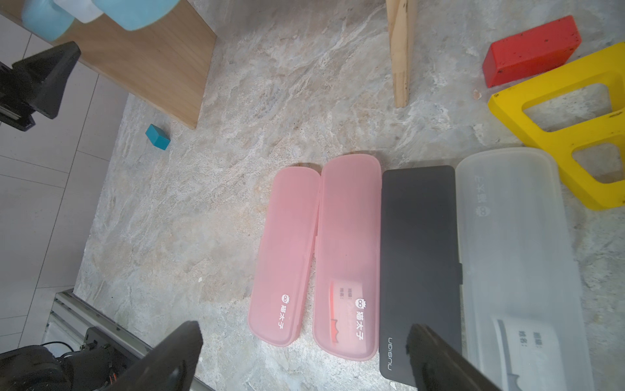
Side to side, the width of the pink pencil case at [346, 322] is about 0.077 m.
